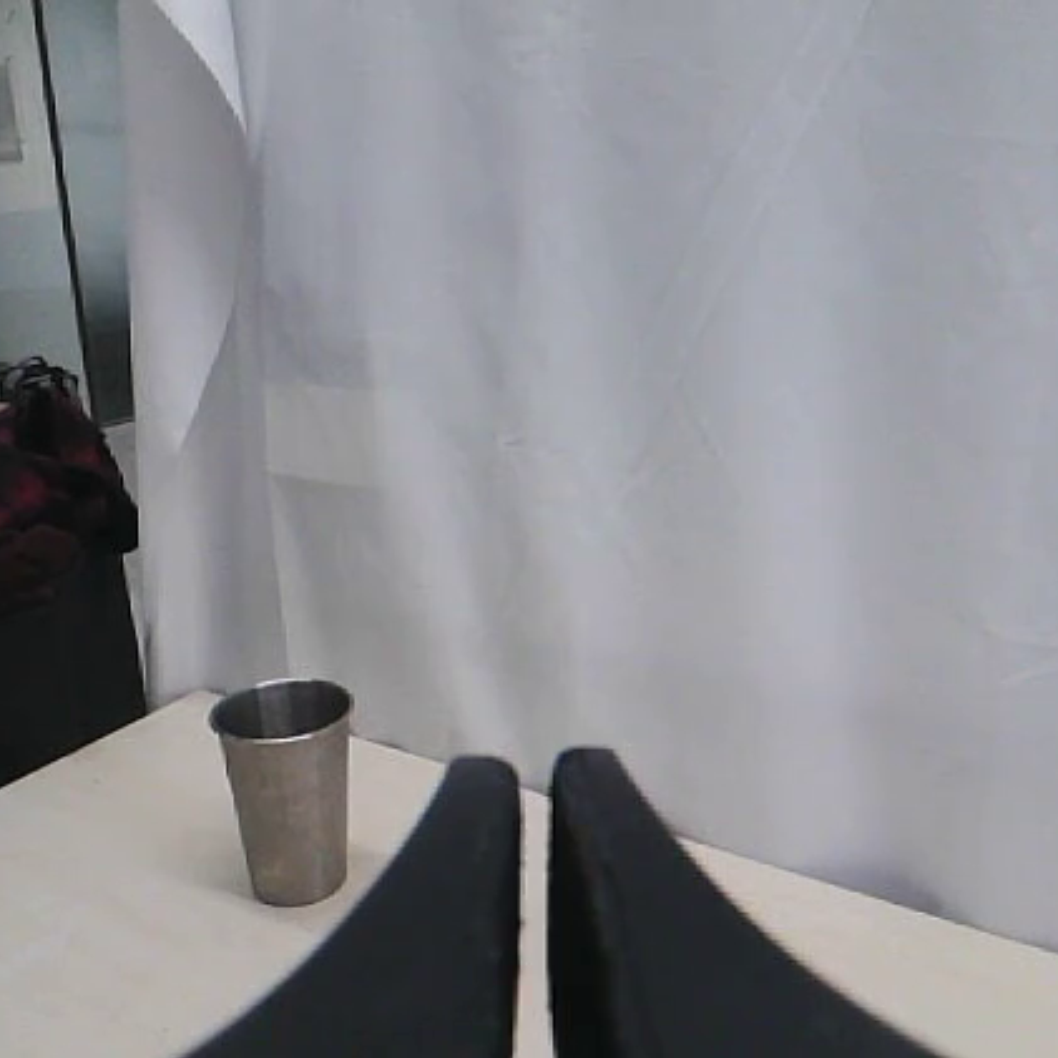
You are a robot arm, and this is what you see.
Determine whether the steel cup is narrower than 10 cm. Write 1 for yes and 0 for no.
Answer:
1
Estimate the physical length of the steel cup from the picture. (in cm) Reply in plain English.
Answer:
Measured along its longest side, the steel cup is about 15.0 cm.
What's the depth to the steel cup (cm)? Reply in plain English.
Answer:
Along the camera's viewing axis, the steel cup is 77.5 cm out.
